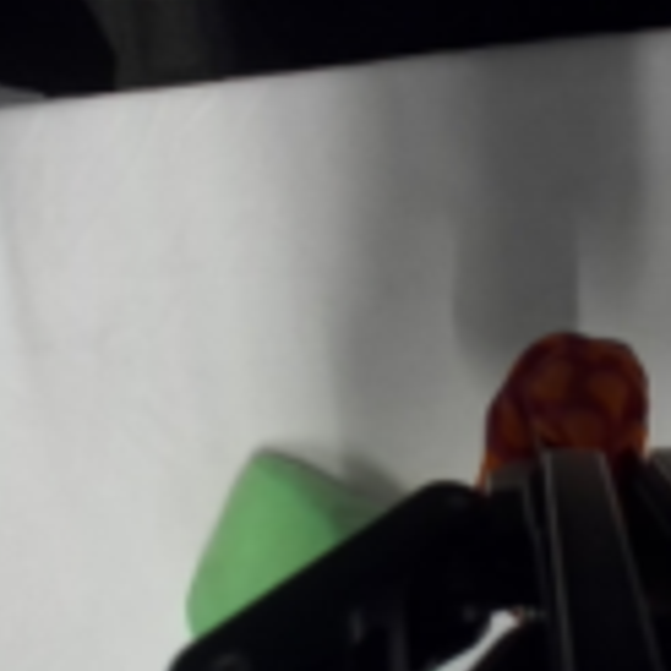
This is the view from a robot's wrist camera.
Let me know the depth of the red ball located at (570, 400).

around 5.4 inches

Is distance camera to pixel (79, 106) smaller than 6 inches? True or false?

false

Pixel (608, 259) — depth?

around 9.0 inches

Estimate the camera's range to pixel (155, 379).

around 10.4 inches

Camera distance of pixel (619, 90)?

around 8.7 inches

